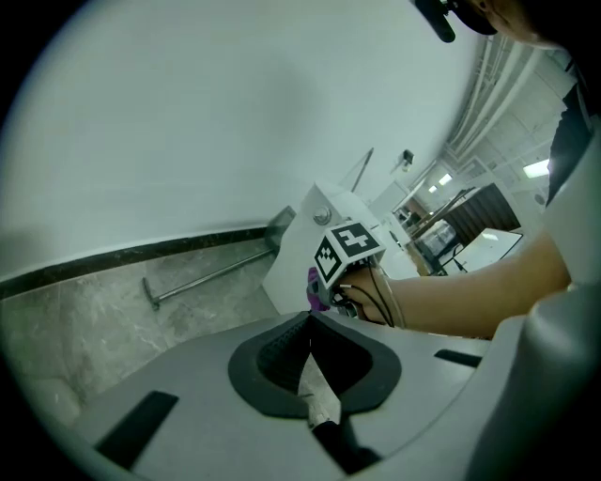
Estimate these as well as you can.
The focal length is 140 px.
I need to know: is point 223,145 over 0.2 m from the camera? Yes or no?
Yes.
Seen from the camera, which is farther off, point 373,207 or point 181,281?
Point 373,207.
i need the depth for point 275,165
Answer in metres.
0.501 m.
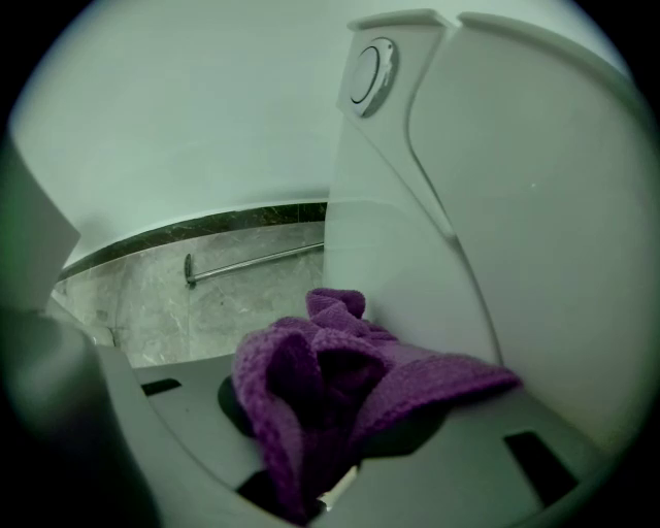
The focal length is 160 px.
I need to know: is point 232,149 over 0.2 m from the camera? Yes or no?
Yes.
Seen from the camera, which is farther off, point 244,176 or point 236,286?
Point 236,286.
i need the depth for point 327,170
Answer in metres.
0.426 m.
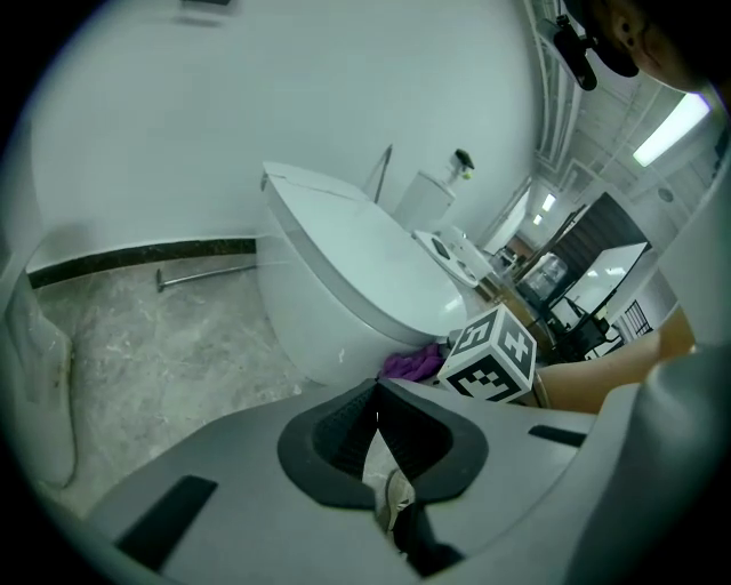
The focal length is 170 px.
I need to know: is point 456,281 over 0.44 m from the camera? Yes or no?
Yes.
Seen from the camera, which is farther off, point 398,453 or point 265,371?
Point 265,371.
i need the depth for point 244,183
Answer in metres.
0.571 m.
